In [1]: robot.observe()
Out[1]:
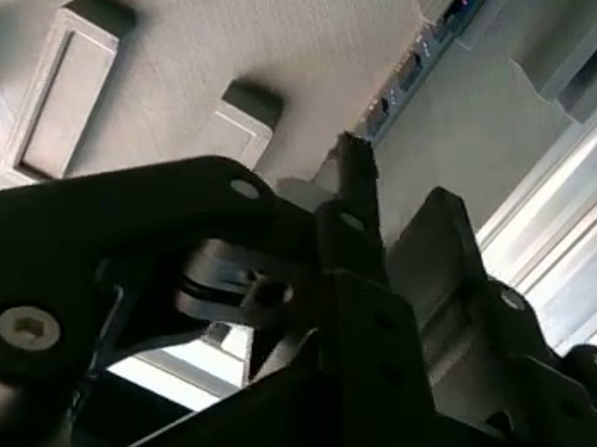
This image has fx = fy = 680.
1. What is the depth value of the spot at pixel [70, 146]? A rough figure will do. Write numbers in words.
eight inches
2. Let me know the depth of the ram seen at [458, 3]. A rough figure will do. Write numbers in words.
six inches
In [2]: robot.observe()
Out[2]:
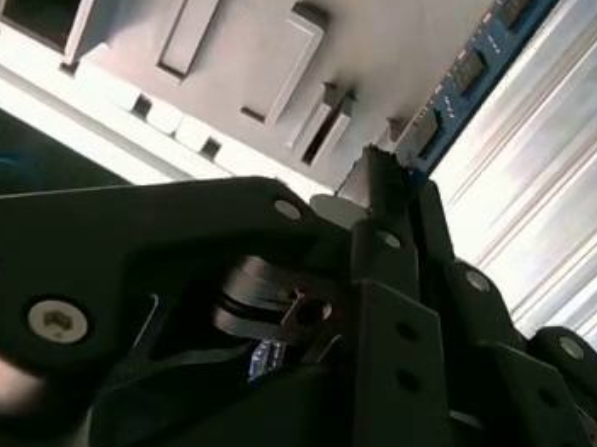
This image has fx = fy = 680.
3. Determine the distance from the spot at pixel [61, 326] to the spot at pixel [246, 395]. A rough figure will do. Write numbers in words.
one inch
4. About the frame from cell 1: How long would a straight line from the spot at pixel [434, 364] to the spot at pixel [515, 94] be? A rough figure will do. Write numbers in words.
four inches
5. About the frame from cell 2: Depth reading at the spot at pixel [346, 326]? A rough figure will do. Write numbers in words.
four inches
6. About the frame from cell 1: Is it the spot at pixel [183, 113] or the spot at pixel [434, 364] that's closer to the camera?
the spot at pixel [434, 364]
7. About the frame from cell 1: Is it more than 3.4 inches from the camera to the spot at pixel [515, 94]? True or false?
true
